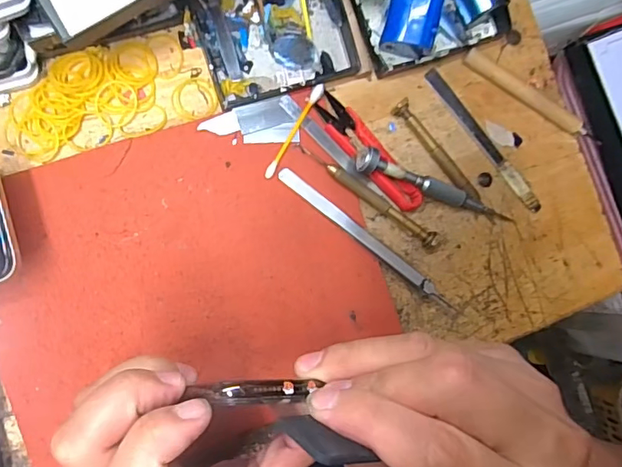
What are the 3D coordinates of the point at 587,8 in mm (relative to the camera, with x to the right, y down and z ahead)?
(258, -210, 525)

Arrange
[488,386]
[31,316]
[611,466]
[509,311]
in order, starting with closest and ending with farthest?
[488,386] → [611,466] → [31,316] → [509,311]

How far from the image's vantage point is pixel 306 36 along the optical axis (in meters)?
0.347

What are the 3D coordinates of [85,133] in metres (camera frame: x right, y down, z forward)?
(-0.147, -0.064, 0.311)

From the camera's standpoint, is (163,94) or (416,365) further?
(163,94)

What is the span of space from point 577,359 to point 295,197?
436mm

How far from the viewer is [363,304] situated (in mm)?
342

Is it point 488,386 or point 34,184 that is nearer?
point 488,386

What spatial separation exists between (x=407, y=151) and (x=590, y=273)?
16.8 cm

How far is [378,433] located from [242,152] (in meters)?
0.220

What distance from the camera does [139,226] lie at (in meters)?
0.310

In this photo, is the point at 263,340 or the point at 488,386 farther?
the point at 263,340

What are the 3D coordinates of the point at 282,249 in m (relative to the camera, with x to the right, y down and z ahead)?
(-0.021, 0.012, 0.332)

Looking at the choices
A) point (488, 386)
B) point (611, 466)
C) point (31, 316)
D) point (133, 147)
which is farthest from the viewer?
point (133, 147)

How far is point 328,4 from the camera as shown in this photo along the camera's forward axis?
35.1cm

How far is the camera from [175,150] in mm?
321

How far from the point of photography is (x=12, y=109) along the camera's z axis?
30.0 centimetres

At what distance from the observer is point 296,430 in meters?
0.158

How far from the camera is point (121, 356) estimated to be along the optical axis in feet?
0.978

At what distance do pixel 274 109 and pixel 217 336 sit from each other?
15.5cm

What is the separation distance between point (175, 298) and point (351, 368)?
15.7 cm

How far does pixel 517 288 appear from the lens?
1.242 feet

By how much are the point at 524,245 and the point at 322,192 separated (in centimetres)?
15.9
